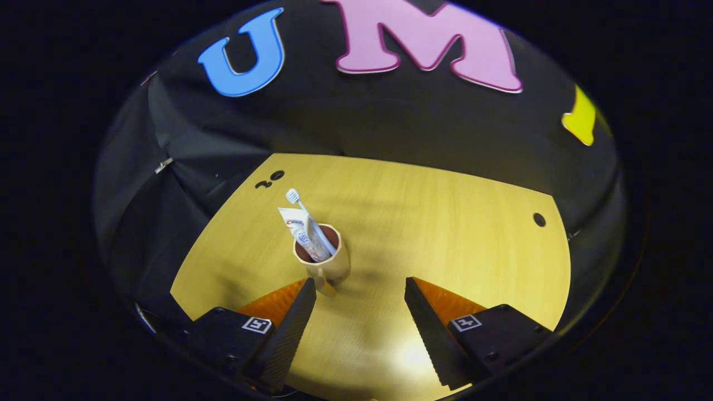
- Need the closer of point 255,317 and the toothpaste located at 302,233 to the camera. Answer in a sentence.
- Of the toothpaste located at 302,233 and point 255,317, the one nearer the lens is point 255,317.
